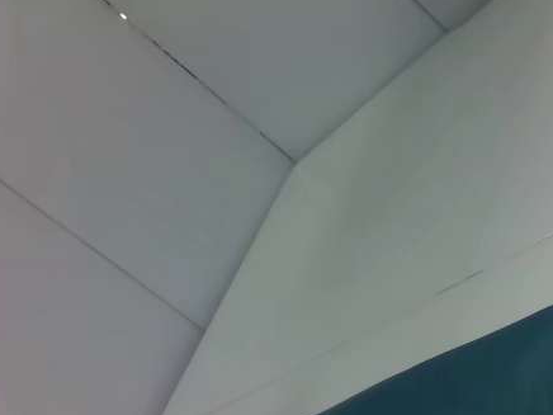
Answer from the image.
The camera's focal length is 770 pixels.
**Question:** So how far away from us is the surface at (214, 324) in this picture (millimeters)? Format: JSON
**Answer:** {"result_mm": 1139}

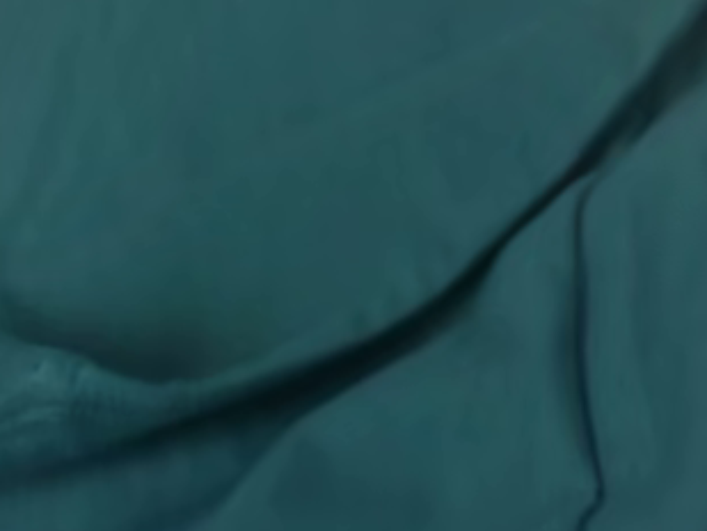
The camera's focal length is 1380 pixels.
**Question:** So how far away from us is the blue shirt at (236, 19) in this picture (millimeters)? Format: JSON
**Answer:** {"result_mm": 333}

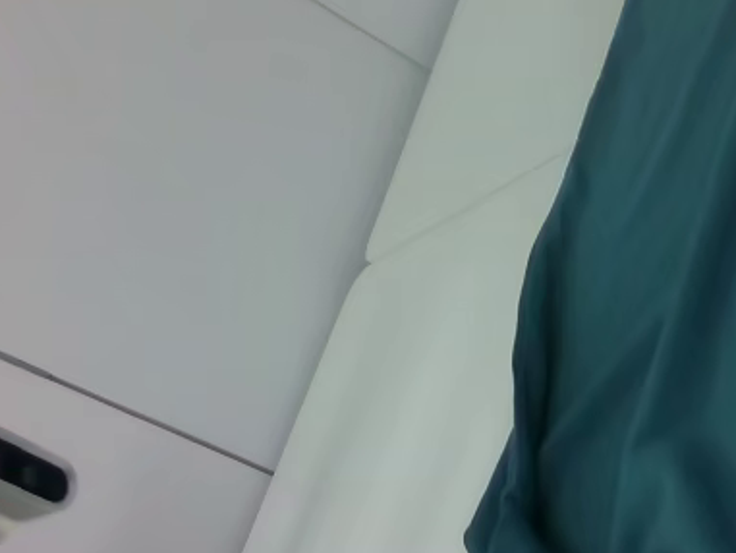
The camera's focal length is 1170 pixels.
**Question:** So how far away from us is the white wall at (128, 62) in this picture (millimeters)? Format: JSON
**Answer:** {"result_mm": 962}

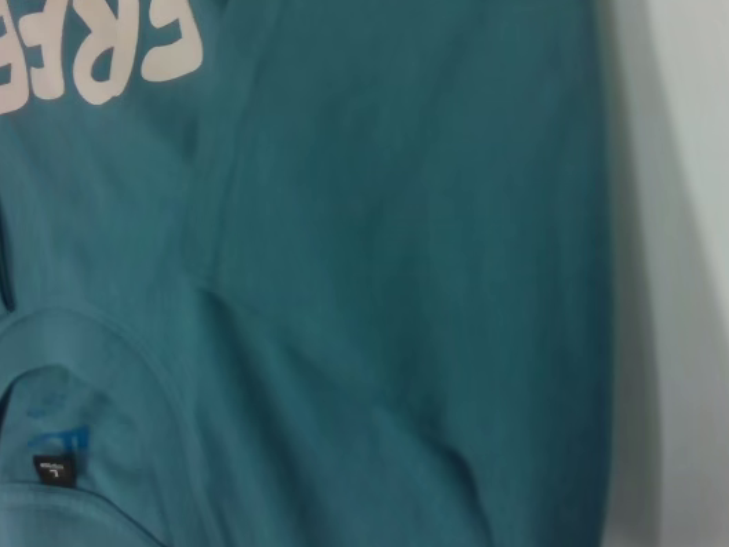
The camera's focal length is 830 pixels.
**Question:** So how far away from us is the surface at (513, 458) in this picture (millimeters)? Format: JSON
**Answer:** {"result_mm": 232}

